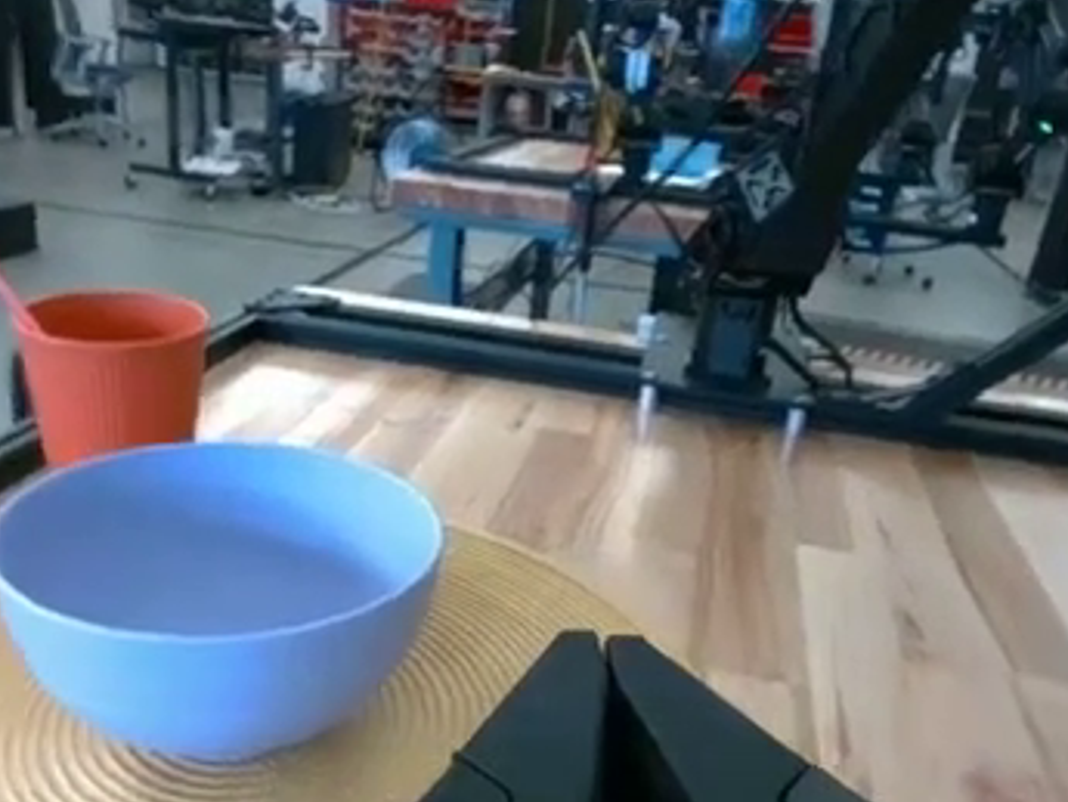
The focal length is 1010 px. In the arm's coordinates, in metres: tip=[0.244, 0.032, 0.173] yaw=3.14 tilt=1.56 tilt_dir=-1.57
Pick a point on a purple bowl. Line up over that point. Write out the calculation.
Purple bowl: pixel (215, 580)
Spot straight below the gripper: below the picture
Offset right in the picture ≈ -0.123 m
Offset up in the picture ≈ 0.269 m
Picture right, in the arm's axes = (cos(yaw), sin(yaw)) = (cos(3.14), sin(3.14)) = (-1.000, 0.002)
Picture up, in the arm's axes = (-sin(yaw), cos(yaw)) = (-0.002, -1.000)
Move = offset right × picture right + offset up × picture up = -0.123 × (-1.000, 0.002) + 0.269 × (-0.002, -1.000) = (0.122, -0.269) m
Target = tip + move = (0.244, 0.032) + (0.122, -0.269) = (0.366, -0.237) m
Distance to move = √(0.122² + (-0.269)²) = 0.295 m
Lined up before moving (within 0.02 m)? 0.295 ≥ 0.02, so no
